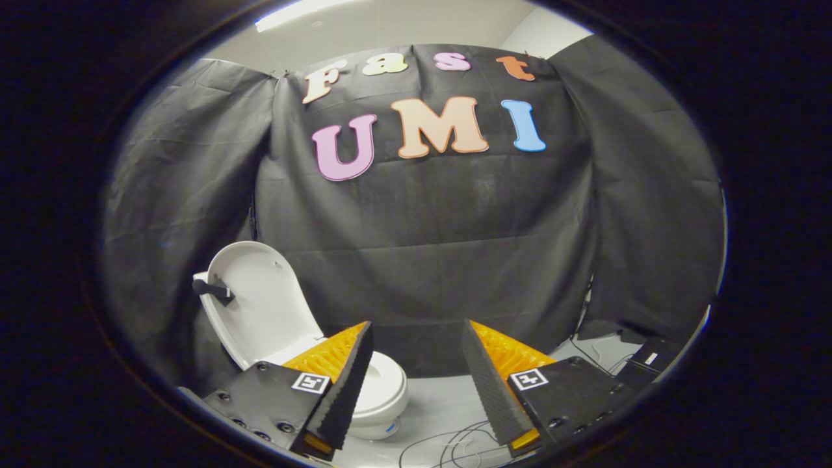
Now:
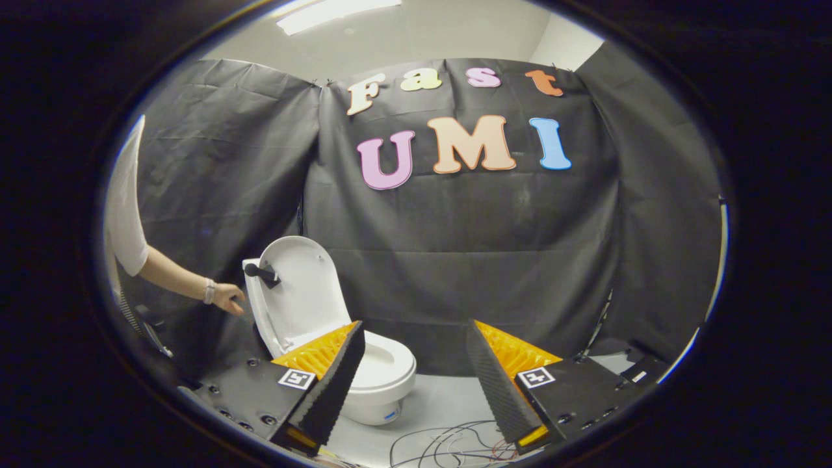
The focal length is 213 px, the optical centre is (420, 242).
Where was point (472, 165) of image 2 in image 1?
[441, 148]
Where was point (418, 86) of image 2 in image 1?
[381, 70]
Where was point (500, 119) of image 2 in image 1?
[471, 101]
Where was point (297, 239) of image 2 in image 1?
[249, 245]
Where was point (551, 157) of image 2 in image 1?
[525, 139]
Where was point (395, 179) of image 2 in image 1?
[355, 167]
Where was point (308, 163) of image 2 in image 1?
[259, 158]
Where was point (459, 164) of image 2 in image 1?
[427, 147]
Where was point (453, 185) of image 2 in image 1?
[420, 171]
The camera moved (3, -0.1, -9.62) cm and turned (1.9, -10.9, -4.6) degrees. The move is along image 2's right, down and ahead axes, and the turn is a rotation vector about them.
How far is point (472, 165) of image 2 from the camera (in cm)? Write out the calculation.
Same point in image 1: (441, 148)
Lens distortion: too large to triangulate
Depth by eye ~ 76.7 cm
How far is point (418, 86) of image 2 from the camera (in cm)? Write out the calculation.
Same point in image 1: (381, 70)
Lens distortion: too large to triangulate
Depth by eye ~ 78.7 cm
